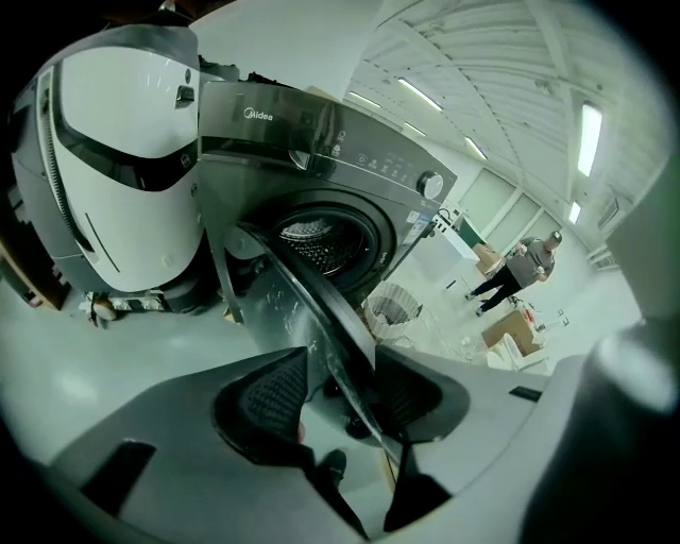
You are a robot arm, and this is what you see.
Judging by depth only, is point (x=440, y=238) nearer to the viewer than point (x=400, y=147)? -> no
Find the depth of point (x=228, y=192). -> 26 cm
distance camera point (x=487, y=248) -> 345 cm
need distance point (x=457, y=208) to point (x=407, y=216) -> 614 cm
